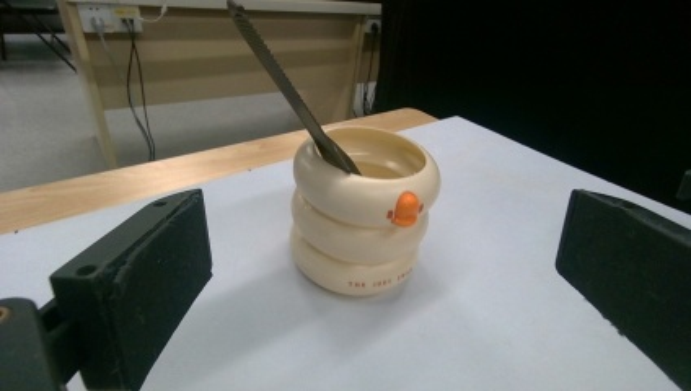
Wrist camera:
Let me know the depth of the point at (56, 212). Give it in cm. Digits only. 32.5
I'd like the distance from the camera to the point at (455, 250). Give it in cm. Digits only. 32.2
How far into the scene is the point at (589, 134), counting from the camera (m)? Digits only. 1.061
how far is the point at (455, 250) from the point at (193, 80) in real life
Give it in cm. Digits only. 139.3
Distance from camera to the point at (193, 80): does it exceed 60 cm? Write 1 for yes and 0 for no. 1
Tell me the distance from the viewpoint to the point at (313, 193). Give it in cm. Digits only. 22.3
